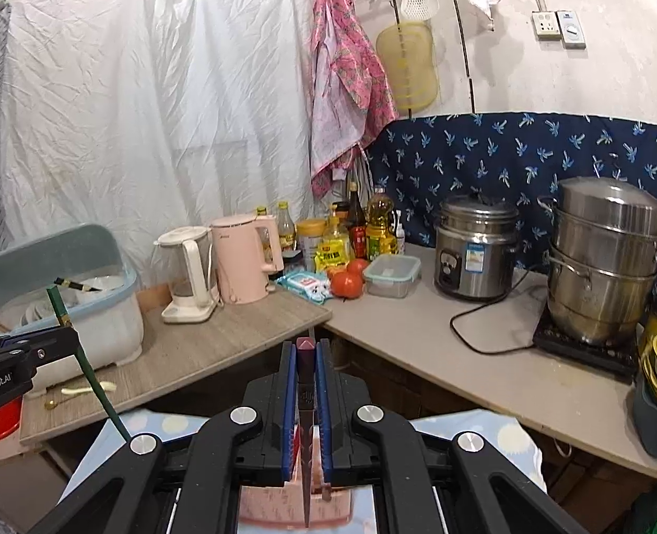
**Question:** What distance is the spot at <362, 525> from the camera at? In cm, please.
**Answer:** It's roughly 33.1 cm from the lens.

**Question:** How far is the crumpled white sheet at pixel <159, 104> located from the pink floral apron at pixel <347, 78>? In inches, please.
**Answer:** Just about 26.7 in.

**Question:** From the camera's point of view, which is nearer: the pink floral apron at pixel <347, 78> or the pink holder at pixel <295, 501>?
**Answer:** The pink holder, by the look of it.

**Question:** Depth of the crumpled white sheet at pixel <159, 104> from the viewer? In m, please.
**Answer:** The crumpled white sheet at pixel <159, 104> sits about 0.734 m away.

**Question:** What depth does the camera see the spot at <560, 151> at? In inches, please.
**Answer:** It's 29.0 in away.

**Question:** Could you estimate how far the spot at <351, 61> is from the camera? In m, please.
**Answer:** Estimated at 1.038 m.

